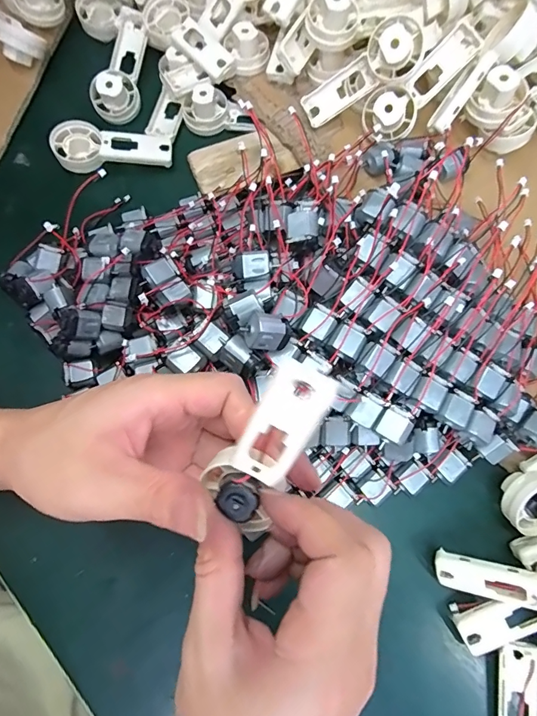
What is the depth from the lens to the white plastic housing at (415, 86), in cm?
31.2
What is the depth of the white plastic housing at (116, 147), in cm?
34.5
